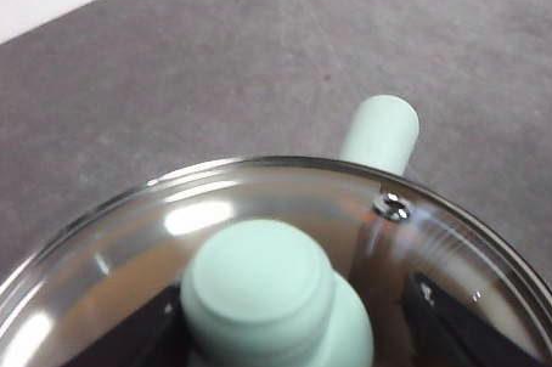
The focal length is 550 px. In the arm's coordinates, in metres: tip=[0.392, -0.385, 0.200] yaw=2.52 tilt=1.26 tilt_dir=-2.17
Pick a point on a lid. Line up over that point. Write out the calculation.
Lid: pixel (268, 271)
Where the gripper would land: (300, 273)
Offset right in the image ≈ -0.005 m
Offset up in the image ≈ -0.017 m
Image right, in the arm's axes = (cos(yaw), sin(yaw)) = (cos(2.52), sin(2.52)) = (-0.813, 0.582)
Image up, in the arm's axes = (-sin(yaw), cos(yaw)) = (-0.582, -0.813)
Move = offset right × image right + offset up × image up = -0.005 × (-0.813, 0.582) + (-0.017) × (-0.582, -0.813) = (0.014, 0.011) m
New position = tip + move = (0.392, -0.385) + (0.014, 0.011) = (0.406, -0.374) m
Length of the move = √(0.014² + 0.011²) = 0.018 m
Already lined up (within 0.02 m)? 0.018 < 0.02, so yes
